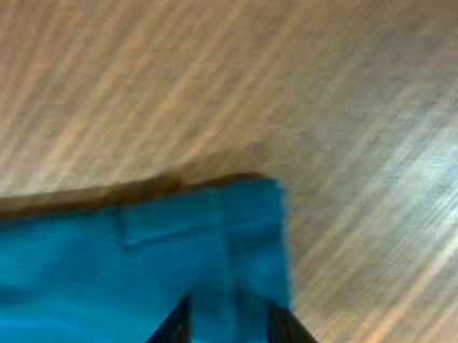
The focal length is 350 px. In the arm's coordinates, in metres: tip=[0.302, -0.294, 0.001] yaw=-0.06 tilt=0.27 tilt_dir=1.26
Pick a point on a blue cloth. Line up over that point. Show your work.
Blue cloth: pixel (36, 299)
Going straight down, the gripper lands at: (235, 305)
Offset right in the image ~ -0.057 m
Offset up in the image ~ 0.003 m
Image right, in the arm's axes = (cos(yaw), sin(yaw)) = (cos(-0.06), sin(-0.06)) = (0.998, -0.060)
Image up, in the arm's axes = (-sin(yaw), cos(yaw)) = (0.060, 0.998)
Move = offset right * image right + offset up * image up = -0.057 * (0.998, -0.060) + 0.003 * (0.060, 0.998) = (-0.057, 0.006) m
Target = tip + move = (0.302, -0.294) + (-0.057, 0.006) = (0.245, -0.288) m
Distance to move = sqrt((-0.057)**2 + 0.006**2) = 0.057 m
Lined up before moving (within 0.02 m)? 0.057 >= 0.02, so no
